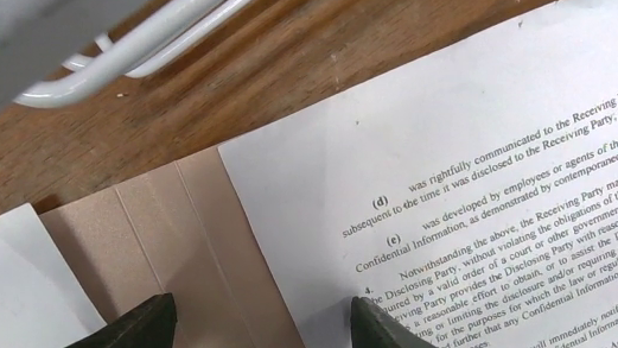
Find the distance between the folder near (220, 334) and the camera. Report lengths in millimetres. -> About 149 mm
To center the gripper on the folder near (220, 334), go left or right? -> Left
